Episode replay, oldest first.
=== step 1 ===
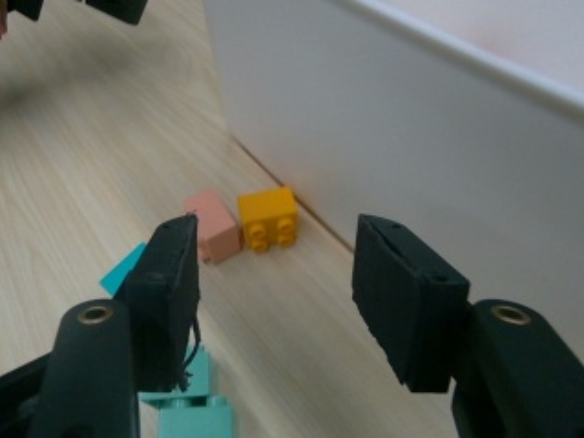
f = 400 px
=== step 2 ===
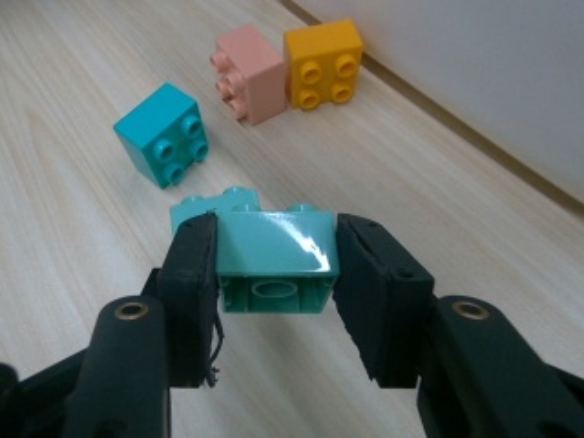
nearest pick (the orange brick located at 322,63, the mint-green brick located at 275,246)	the mint-green brick
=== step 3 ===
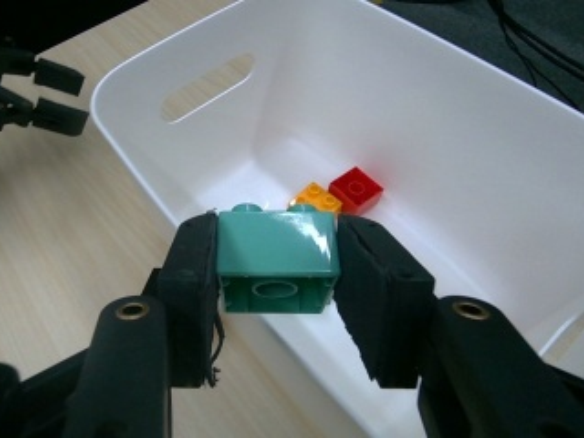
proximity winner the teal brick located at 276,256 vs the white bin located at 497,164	the teal brick
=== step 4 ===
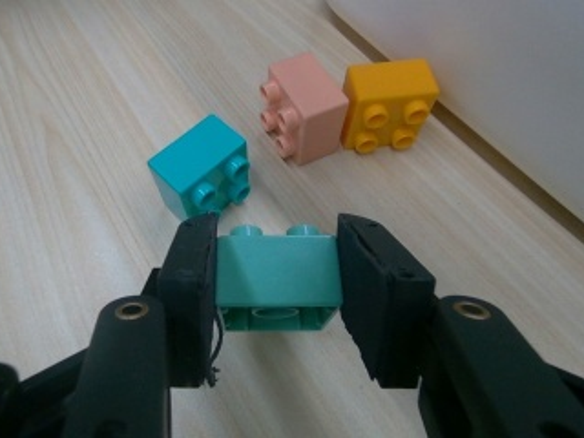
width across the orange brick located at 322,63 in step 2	1.2 inches
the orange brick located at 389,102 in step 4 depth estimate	5.9 inches
